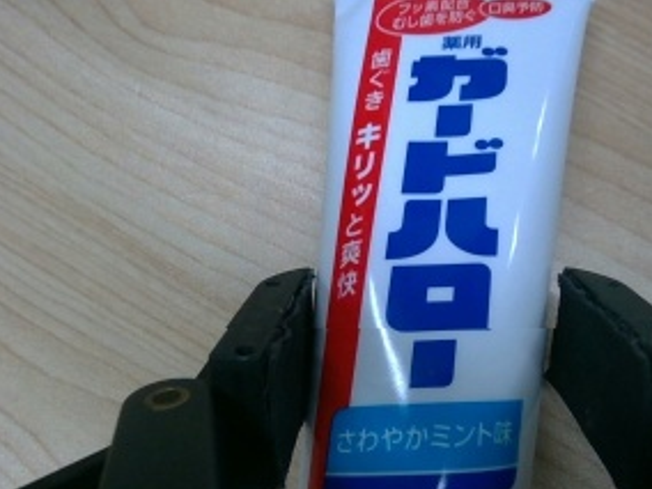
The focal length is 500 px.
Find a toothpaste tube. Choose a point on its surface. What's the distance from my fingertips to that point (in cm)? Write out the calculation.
Where the fingertips would meet: at (433, 311), depth ≈ 11.2 cm
Toothpaste tube: at (437, 262), depth ≈ 9.3 cm
Forward = object depth − fingertip depth = 9.3 − 11.2 = -1.9 cm
Right of the fingertips ≈ -0.1 cm
Down from the fingertips ≈ -1.0 cm
Distance = √(forward² + right² + down²) = √((-1.9)² + (-0.1)² + (-1.0)²) = 2.1 cm
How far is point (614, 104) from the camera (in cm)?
12.1
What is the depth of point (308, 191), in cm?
12.1
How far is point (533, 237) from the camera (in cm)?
8.7
